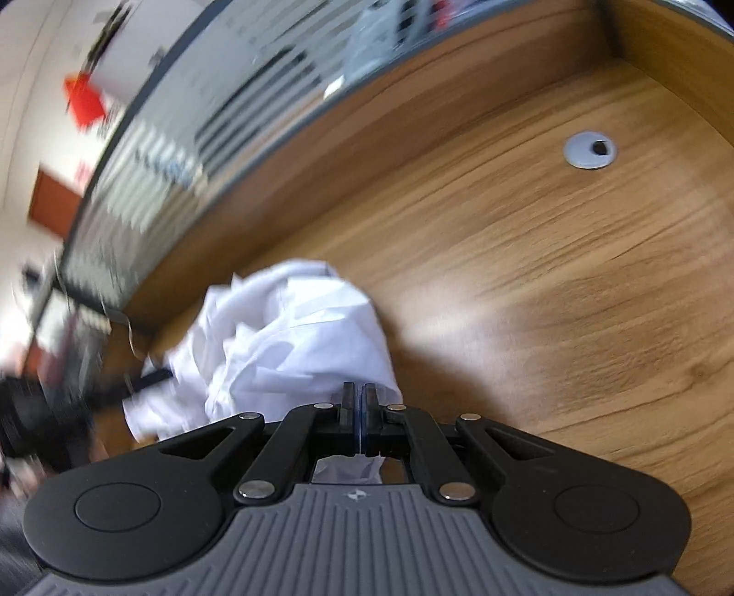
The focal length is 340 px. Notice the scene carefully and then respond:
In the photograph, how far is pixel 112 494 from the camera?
45mm

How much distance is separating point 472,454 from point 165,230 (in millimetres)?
633

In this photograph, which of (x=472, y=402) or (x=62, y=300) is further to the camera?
(x=62, y=300)

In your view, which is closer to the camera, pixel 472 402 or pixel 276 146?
pixel 472 402

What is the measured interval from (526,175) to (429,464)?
323 millimetres

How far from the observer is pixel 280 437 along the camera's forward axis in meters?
0.075

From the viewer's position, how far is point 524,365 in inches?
9.32

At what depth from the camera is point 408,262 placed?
34.7cm

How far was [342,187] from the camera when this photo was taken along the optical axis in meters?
0.477

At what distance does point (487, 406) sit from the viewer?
24.1cm

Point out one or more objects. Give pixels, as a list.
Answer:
- grey cable grommet (590,150)
- desk (551,298)

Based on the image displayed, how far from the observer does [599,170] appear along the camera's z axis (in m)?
0.238

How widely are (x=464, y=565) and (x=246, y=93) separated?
0.531 metres

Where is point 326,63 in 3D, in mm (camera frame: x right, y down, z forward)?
(-39, -351, 380)

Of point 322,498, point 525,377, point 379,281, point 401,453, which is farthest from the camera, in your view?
point 379,281

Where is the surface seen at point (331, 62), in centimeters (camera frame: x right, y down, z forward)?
(-3.2, -35.1, 37.9)

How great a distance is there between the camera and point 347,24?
1.110ft

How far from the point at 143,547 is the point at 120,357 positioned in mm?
917
